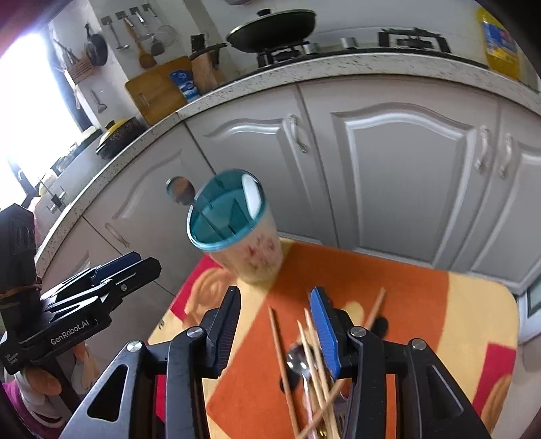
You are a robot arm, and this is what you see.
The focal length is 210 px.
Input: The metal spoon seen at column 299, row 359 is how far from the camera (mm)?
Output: approximately 218 millimetres
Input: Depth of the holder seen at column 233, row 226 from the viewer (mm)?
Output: approximately 321 millimetres
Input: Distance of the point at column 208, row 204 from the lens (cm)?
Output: approximately 31.7 centimetres
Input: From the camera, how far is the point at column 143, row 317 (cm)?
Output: approximately 62.3 centimetres
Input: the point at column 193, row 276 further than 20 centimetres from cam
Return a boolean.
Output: true
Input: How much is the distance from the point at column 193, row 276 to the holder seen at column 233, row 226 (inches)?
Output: approximately 6.0 inches
